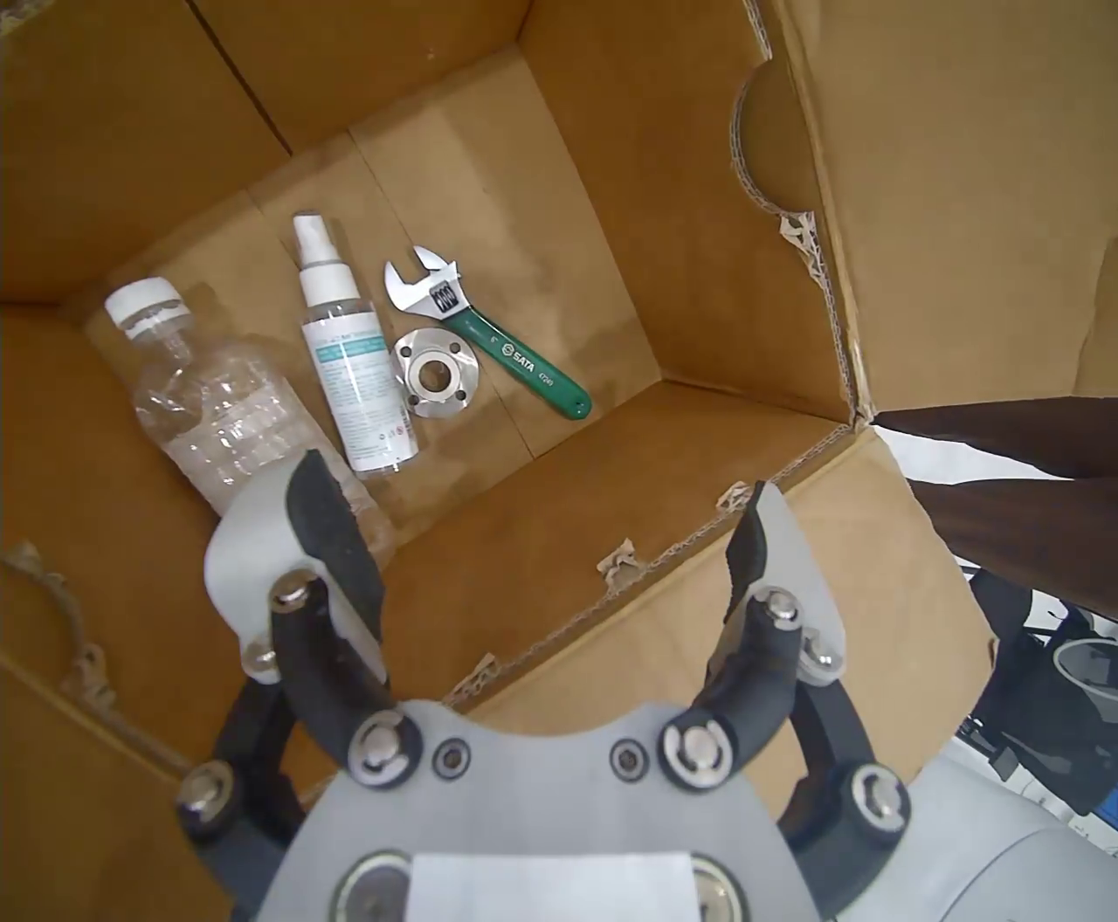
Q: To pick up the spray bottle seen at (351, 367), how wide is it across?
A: Around 4.1 centimeters, I'd say.
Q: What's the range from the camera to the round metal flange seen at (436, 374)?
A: 26.5 centimeters.
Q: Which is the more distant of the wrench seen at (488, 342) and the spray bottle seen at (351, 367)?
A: Farther: the wrench
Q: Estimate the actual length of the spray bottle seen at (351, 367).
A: Best guess, 14.4 centimeters.
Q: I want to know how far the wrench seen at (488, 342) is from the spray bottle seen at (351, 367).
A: My estimate is 8.3 centimeters.
